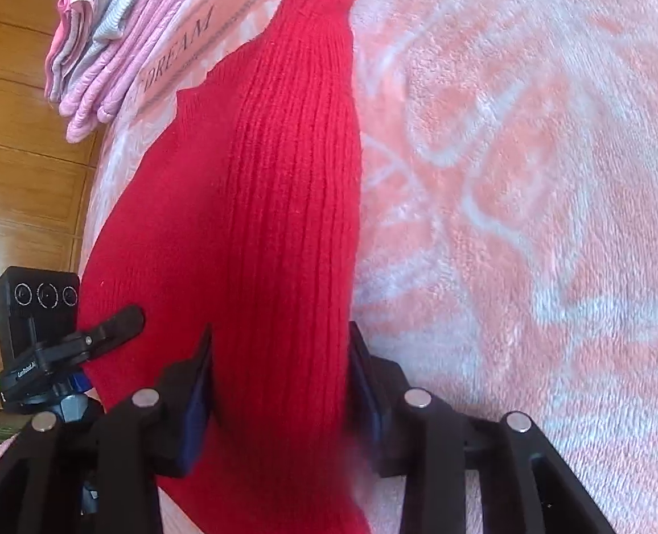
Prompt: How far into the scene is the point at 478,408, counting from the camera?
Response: It's about 83 mm away.

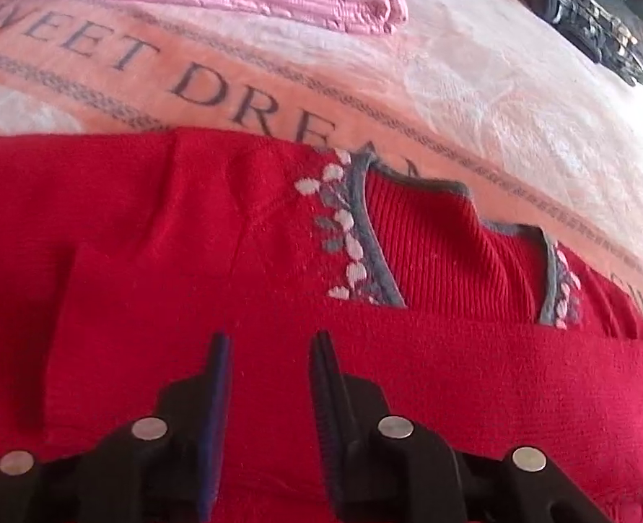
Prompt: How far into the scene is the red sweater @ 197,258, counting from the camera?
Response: It's about 191 mm away.

